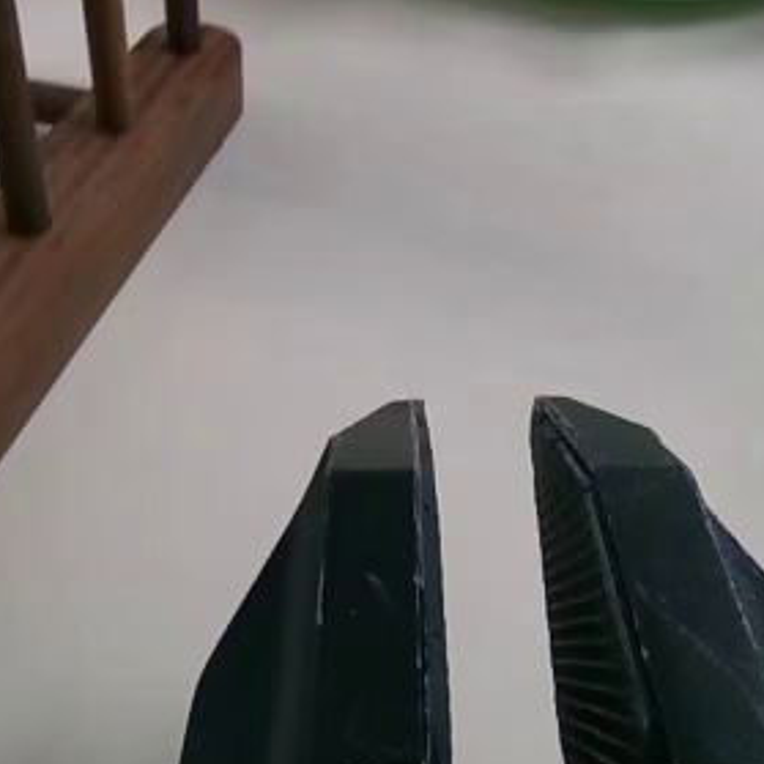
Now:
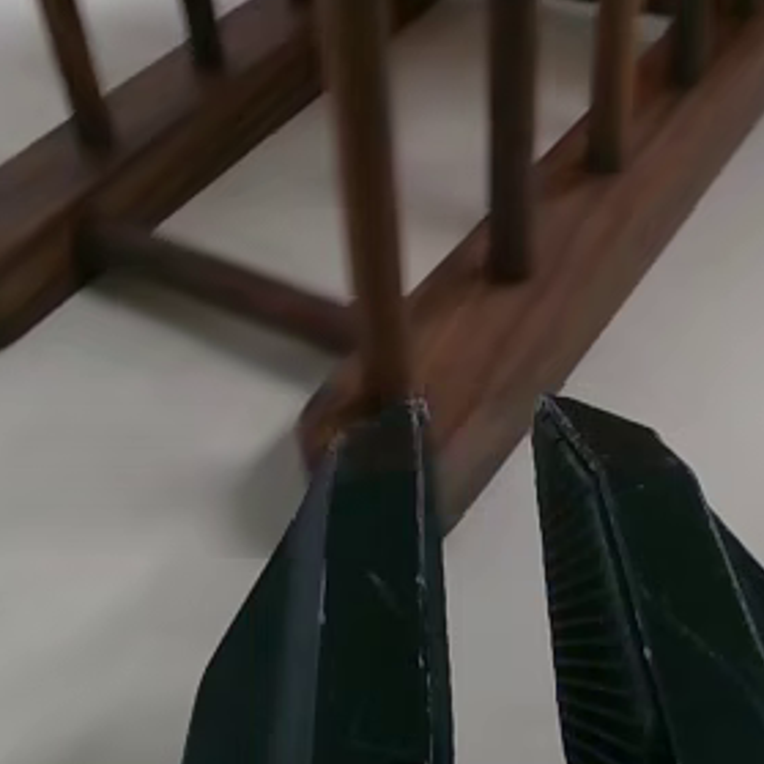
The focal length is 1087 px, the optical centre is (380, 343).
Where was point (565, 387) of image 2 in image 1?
out of view
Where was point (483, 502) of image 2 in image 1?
out of view
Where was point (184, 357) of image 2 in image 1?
out of view
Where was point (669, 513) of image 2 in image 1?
on the gripper
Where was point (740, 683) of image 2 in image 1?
on the gripper
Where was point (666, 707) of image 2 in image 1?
on the gripper
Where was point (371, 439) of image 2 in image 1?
on the gripper
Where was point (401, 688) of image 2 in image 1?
on the gripper
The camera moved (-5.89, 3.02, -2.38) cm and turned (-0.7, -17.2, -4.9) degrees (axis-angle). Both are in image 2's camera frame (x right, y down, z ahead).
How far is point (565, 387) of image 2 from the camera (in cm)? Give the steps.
In image 1: out of view, so can't triangulate
Estimated depth ≈ 19.0 cm
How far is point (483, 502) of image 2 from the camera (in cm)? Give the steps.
In image 1: out of view, so can't triangulate
Estimated depth ≈ 17.2 cm
